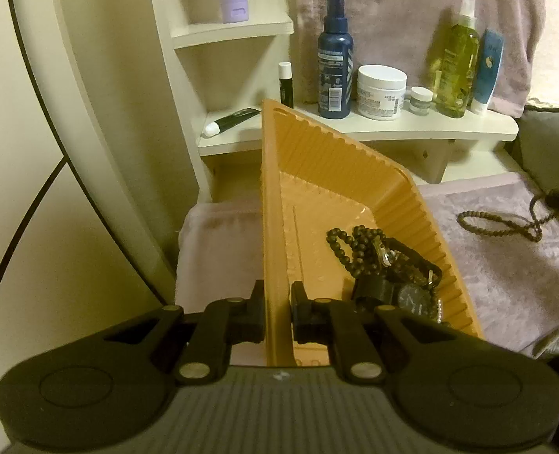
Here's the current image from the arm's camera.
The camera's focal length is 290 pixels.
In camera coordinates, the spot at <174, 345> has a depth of 3.1 inches.
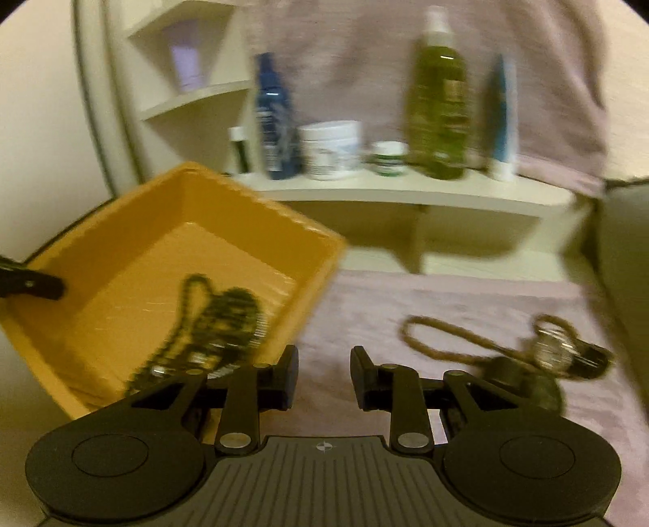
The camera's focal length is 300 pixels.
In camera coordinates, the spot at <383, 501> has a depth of 1.6 inches.
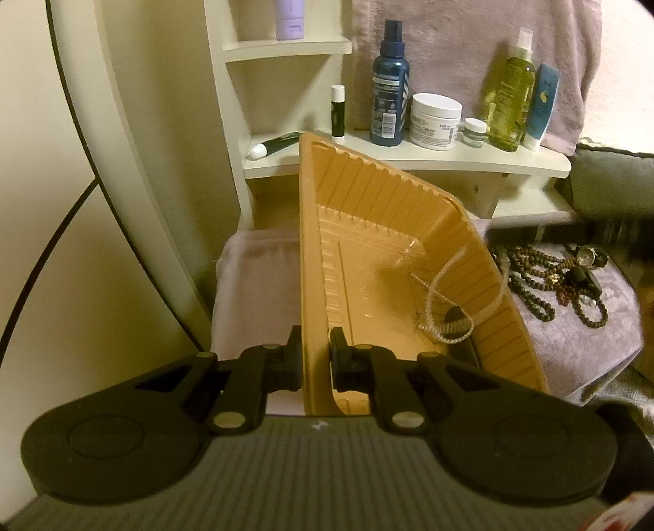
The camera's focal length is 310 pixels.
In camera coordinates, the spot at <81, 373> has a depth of 10.6 inches.
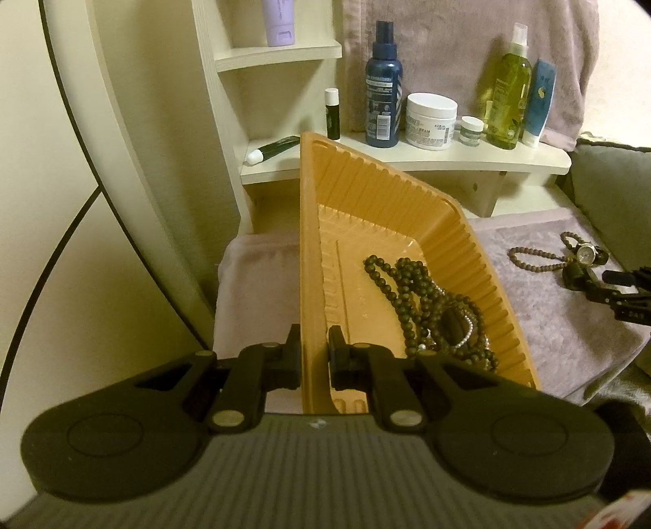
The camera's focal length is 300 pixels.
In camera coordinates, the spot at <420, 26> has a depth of 10.7 inches.
